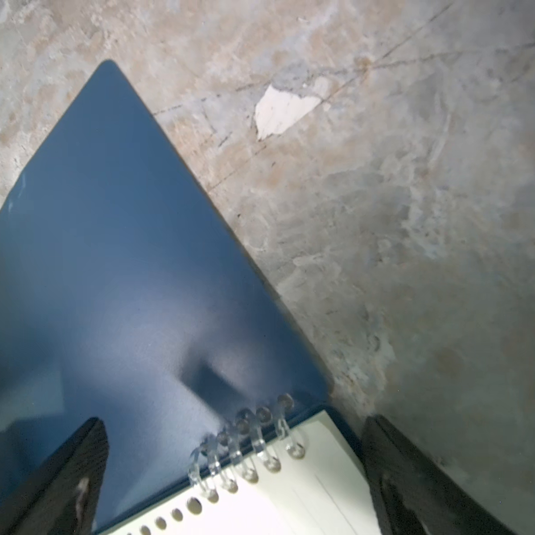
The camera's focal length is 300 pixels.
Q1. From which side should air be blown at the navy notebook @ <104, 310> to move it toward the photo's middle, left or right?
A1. Left.

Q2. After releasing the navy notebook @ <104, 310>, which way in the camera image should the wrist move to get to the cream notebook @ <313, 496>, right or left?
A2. Right.

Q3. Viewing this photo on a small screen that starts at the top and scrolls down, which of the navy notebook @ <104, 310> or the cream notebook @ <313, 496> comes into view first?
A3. The navy notebook.

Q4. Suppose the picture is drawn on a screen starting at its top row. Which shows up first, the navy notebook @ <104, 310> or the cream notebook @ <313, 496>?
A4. The navy notebook.

